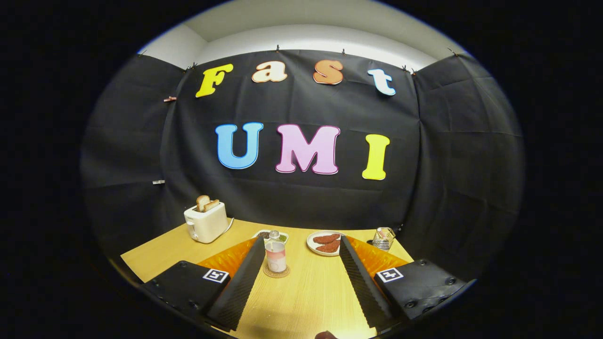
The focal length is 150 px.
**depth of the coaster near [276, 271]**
Maybe 407 millimetres.

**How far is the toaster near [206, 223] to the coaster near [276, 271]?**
approx 369 millimetres

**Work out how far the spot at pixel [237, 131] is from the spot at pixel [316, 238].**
~822 millimetres

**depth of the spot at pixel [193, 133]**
It's about 839 millimetres away.

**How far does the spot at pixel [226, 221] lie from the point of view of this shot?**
Depth: 692 millimetres.

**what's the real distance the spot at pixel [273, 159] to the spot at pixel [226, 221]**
The distance is about 471 millimetres.

